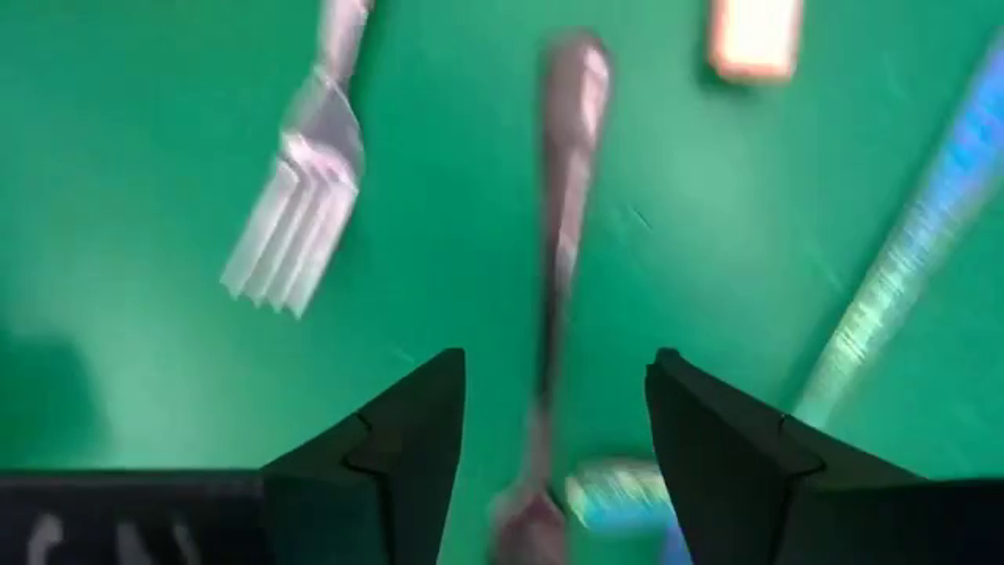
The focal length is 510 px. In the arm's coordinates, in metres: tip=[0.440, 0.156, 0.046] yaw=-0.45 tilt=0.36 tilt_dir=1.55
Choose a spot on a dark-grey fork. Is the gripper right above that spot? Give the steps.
Dark-grey fork: at (563, 173)
Where the gripper would land: (563, 344)
Error right in the image ≈ 0.000 m
Error up in the image ≈ 0.048 m
Image right, in the arm's axes = (cos(yaw), sin(yaw)) = (cos(-0.45), sin(-0.45)) = (0.900, -0.435)
Image up, in the arm's axes = (-sin(yaw), cos(yaw)) = (0.435, 0.900)
Move = error right × image right + error up × image up = 0.000 × (0.900, -0.435) + 0.048 × (0.435, 0.900) = (0.021, 0.043) m
New position = tip + move = (0.440, 0.156) + (0.021, 0.043) = (0.461, 0.199) m
Length of the move = √(0.021² + 0.043²) = 0.048 m
Lined up (within 0.02 m)? 0.048 ≥ 0.02, so no
